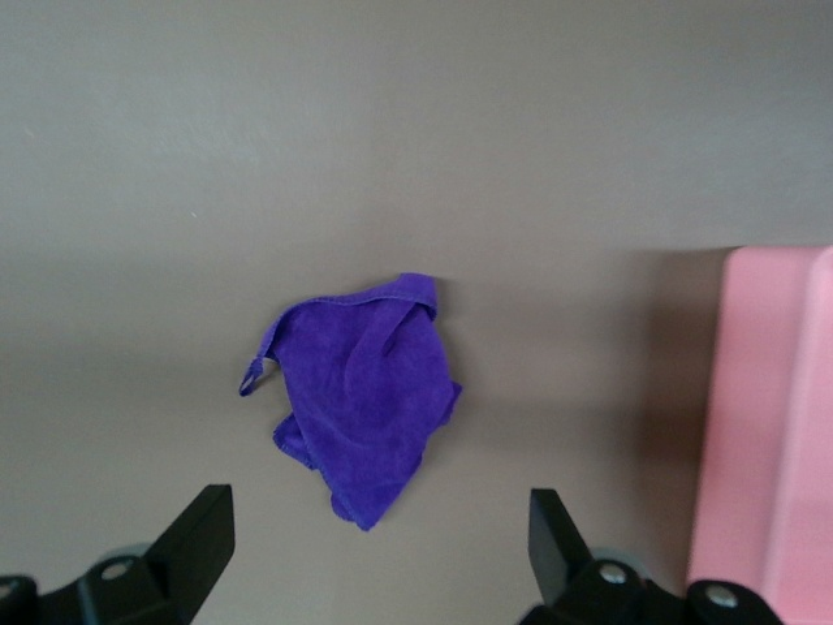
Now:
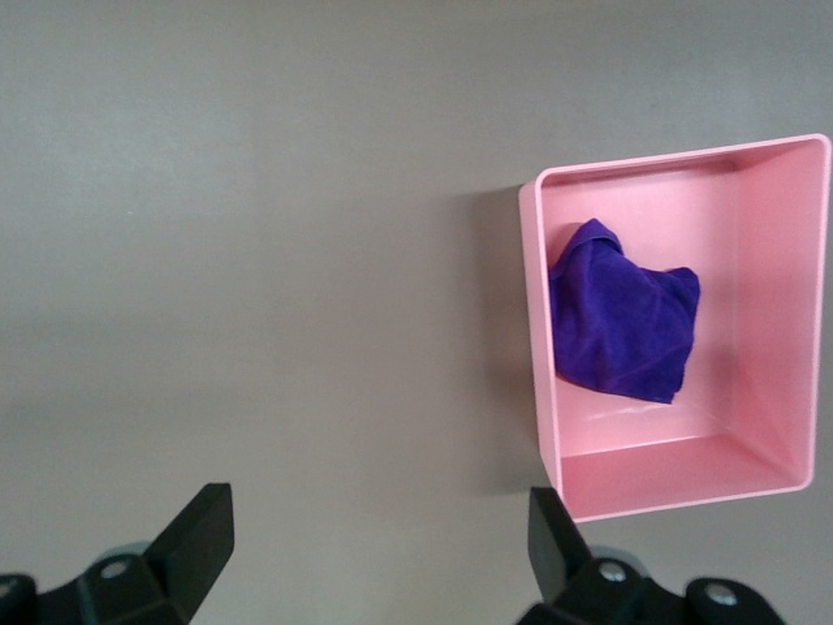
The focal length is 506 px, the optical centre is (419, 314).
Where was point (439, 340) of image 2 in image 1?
[577, 440]
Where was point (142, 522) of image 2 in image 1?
hidden
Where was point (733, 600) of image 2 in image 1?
on the gripper
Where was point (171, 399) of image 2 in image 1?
[210, 461]
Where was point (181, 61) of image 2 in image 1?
[292, 20]
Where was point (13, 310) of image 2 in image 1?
[31, 320]
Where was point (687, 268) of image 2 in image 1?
out of view
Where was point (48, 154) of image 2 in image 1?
[102, 125]
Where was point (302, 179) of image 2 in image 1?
[430, 199]
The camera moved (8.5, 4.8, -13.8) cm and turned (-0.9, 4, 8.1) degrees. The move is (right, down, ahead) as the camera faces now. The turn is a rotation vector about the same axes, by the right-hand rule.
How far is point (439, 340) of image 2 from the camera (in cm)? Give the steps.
Match in image 1: (577, 440)
Lens distortion: small
Without the rotation = (577, 440) rotated by (0.9, -4, -8.1) degrees = (554, 409)
Parallax in x = 554 − 439 = 115 px
Pixels from centre = 554 − 419 = 135 px
Depth = (focal length × move right − pixels from centre × move ahead) / parallax = (506 × 8.5 − 135 × (-13.8)) / 115 = (4301 − (-1863)) / 115 = 6164 / 115 = 53.6 cm
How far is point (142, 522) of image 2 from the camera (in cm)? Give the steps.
Match in image 1: hidden, so can't triangulate
Depth by eye ≈ 56.4 cm
